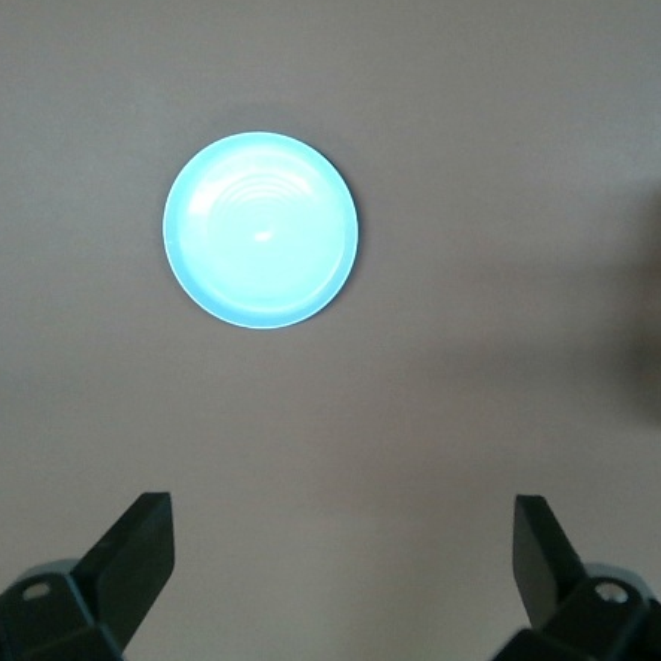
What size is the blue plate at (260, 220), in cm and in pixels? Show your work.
True size ~ 18.4 cm
Opposite edges: (260, 133), (260, 327)
Size in the image = 327 - 133 = 194 px
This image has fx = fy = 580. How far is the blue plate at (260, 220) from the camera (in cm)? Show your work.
Distance = focal length * true size / size in the image = 580 * 18.4 / 194 = 55.0 cm
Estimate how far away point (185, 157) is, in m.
0.56
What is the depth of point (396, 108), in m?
0.55
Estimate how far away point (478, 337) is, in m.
0.58
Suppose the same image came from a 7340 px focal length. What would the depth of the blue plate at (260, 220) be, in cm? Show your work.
Distance = focal length * true size / size in the image = 7340 * 18.4 / 194 = 696.2 cm
